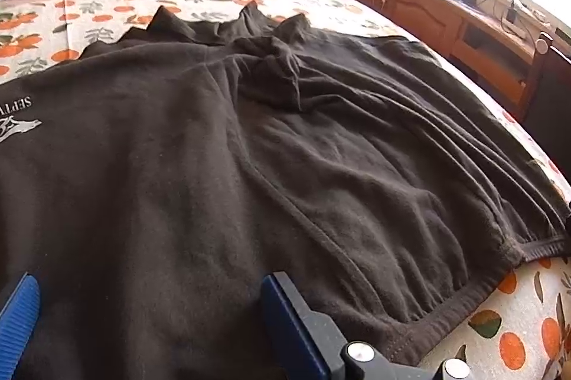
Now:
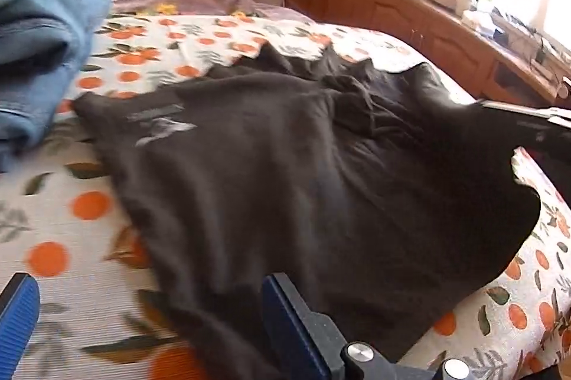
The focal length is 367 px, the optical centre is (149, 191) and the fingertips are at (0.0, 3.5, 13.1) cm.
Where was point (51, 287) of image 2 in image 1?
out of view
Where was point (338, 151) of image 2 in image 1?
[243, 135]
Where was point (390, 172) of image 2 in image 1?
[319, 158]
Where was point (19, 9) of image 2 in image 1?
out of view
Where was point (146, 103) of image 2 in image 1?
out of view
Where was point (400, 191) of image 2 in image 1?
[331, 185]
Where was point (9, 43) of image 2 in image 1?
out of view
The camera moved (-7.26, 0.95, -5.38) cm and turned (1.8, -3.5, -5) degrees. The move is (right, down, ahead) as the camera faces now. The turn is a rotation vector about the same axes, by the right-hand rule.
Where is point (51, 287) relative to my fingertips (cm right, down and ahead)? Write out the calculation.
Same point in image 1: out of view, so can't triangulate
Depth by eye ~ 16.2 cm
Right of the camera ~ -4.6 cm
Down from the camera ~ 4.4 cm
From the fingertips = (right, down, depth) - fingertips = (-4.6, 4.4, 16.2) - (0.0, 3.5, 13.1) = (-4.6, 0.9, 3.1) cm
Between the fingers? no
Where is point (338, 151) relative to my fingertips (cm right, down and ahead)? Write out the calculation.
Same point in image 1: (243, 135)
Lens distortion: too large to triangulate
Depth by eye ~ 23.0 cm
Right of the camera ~ 13.1 cm
Down from the camera ~ -2.8 cm
From the fingertips = (right, down, depth) - fingertips = (13.1, -2.8, 23.0) - (0.0, 3.5, 13.1) = (13.1, -6.3, 9.9) cm
Between the fingers? no
